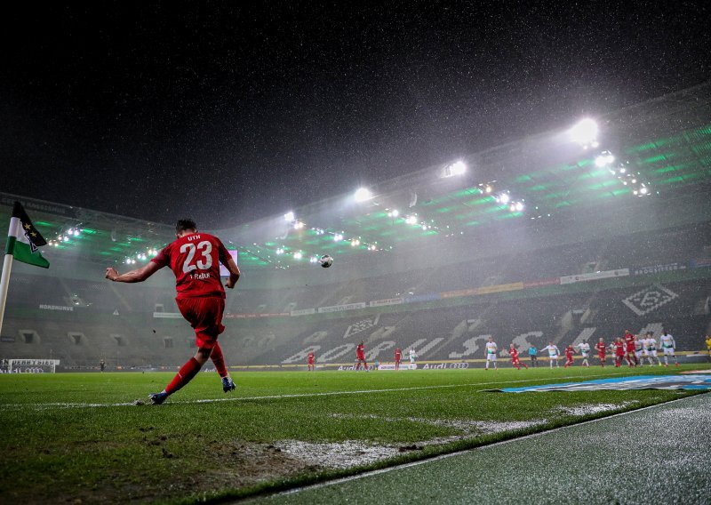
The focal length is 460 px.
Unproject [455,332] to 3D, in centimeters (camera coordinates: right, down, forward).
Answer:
(751, 604, 3450)

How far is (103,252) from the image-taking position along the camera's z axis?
132 feet

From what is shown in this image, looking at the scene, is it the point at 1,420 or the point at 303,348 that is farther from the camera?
the point at 303,348

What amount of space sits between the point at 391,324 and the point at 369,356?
15.0ft

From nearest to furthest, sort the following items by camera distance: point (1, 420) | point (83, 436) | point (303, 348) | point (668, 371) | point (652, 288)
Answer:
point (83, 436), point (1, 420), point (668, 371), point (652, 288), point (303, 348)

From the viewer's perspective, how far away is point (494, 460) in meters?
2.18

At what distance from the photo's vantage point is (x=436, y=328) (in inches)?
1427

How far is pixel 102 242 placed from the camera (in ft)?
122

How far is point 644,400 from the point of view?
481cm

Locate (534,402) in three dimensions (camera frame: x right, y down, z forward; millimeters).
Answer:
(1914, 1600, 4906)

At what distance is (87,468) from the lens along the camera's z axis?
200 cm

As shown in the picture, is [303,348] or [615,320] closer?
[615,320]

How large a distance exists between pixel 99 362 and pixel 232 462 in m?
42.3

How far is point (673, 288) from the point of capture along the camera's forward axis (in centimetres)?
2828

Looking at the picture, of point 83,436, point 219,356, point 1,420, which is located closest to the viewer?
point 83,436

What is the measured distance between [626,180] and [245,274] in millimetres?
37446

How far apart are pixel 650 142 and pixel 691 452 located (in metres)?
25.4

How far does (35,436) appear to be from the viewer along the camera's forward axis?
2.79 m

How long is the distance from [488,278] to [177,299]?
1356 inches

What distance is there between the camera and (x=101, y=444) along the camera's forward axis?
2.60 m

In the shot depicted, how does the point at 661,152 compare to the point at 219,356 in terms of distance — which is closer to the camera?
the point at 219,356

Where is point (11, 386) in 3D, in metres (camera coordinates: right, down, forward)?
(-7.31, 2.84, 9.74)

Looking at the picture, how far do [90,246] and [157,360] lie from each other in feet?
38.1
